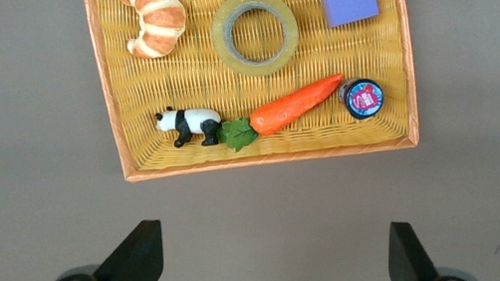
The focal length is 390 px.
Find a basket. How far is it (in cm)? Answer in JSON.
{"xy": [191, 77], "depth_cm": 55.3}
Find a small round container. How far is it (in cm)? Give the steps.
Position in the image: (360, 94)
Endpoints: (348, 109), (374, 82)
Size in the image = √((374 − 348)² + (109 − 82)²) = 37 px
Physical size ≈ 4.6 cm
Depth = focal length × physical size / size in the image = 390 × 4.6 / 37 = 48.5 cm
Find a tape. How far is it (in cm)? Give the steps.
Position in the image: (249, 0)
Endpoints: (212, 32), (298, 32)
Size in the image = 298 − 212 = 86 px
Physical size ≈ 11.0 cm
Depth = focal length × physical size / size in the image = 390 × 11.0 / 86 = 49.9 cm
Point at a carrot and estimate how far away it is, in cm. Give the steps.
Position in the image: (275, 115)
Endpoints: (252, 127), (339, 84)
Size in the image = √((339 − 252)² + (127 − 84)²) = 97 px
Physical size ≈ 13.3 cm
Depth = focal length × physical size / size in the image = 390 × 13.3 / 97 = 53.5 cm
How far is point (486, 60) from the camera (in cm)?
56.3
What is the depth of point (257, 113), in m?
0.528
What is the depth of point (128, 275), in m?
0.122
